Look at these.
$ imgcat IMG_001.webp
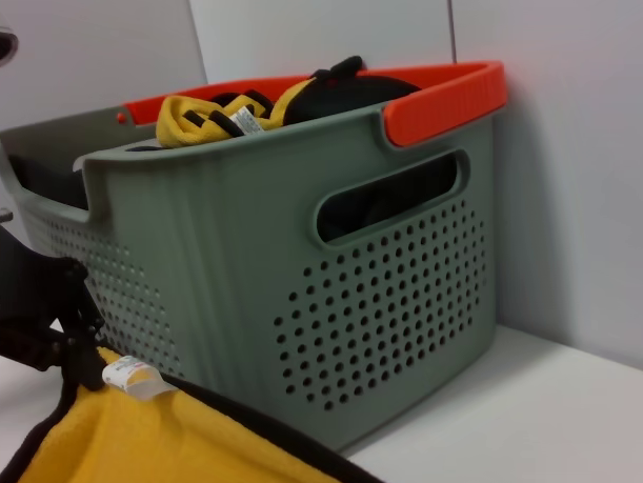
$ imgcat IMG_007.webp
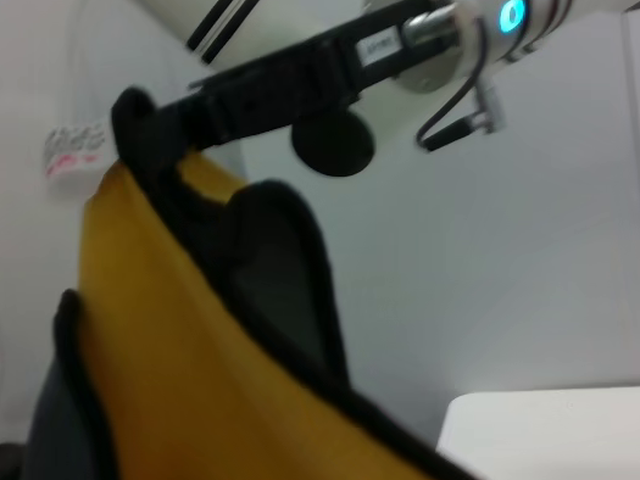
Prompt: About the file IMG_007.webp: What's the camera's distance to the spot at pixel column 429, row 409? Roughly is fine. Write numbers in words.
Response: seventy-nine centimetres

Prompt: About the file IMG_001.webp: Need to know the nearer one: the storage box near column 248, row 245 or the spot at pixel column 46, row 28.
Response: the storage box near column 248, row 245

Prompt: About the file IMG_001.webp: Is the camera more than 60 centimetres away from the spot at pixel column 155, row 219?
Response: no

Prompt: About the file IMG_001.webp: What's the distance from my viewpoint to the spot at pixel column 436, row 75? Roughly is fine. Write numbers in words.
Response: forty-three centimetres

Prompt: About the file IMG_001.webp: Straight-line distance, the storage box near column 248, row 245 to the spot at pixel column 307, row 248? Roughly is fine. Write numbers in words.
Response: three centimetres

